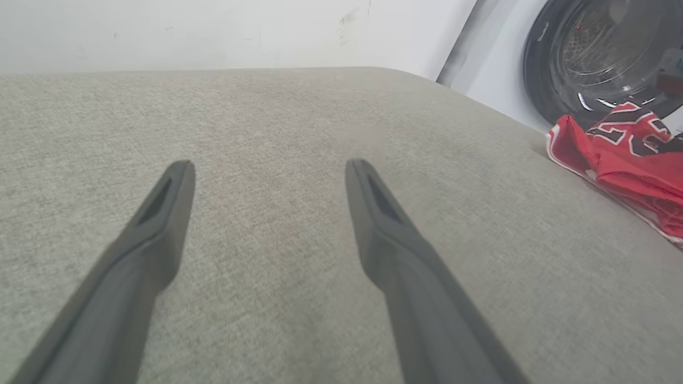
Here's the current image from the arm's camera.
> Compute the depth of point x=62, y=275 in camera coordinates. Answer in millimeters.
126 millimeters.
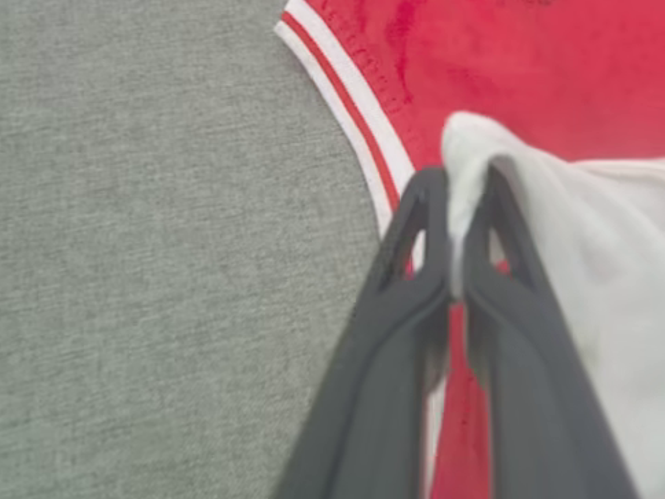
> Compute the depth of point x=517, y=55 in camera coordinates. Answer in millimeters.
223 millimeters.
